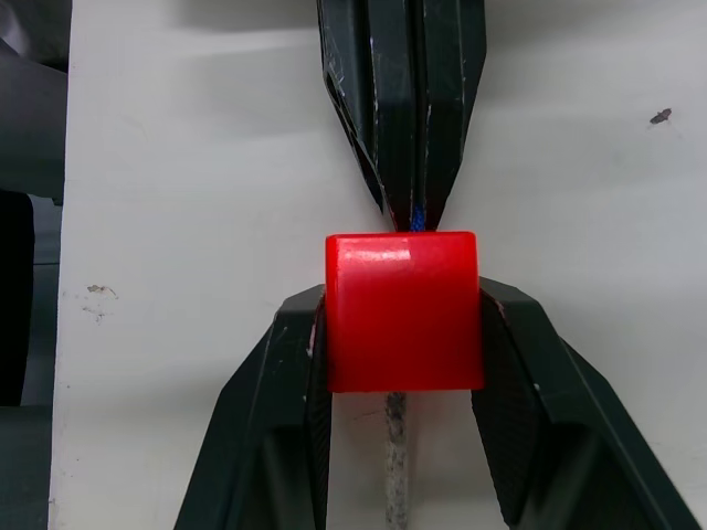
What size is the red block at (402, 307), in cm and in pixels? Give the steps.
Actual size ~ 2.9 cm
Endpoints: (400, 233), (405, 389)
Size in the image = sqrt((405 - 400)**2 + (389 - 233)**2) = 156 px
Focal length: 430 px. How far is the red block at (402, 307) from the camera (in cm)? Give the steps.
Distance = focal length * actual size / size in the image = 430 * 2.9 / 156 = 8.0 cm
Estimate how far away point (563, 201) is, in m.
0.111
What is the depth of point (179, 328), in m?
0.104
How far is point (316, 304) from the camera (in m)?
0.079
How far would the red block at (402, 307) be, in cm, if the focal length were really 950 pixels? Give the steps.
Distance = focal length * actual size / size in the image = 950 * 2.9 / 156 = 17.7 cm
